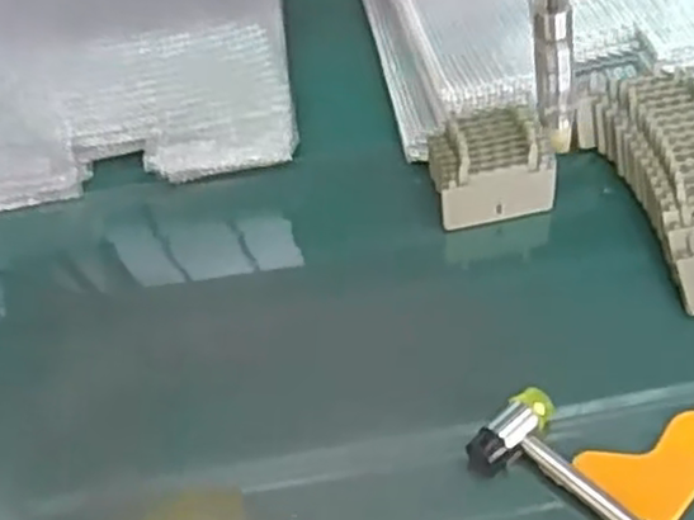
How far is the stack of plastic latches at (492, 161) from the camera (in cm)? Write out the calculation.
Endpoints: (432, 180), (553, 152)
Real span ~ 9.7 cm
Apparent span = sqrt((553 - 432)**2 + (180 - 152)**2) = 124 px
Focal length ~ 900 px
Distance from the camera = focal length * real span / apparent span = 900 * 9.7 / 124 = 70.4 cm
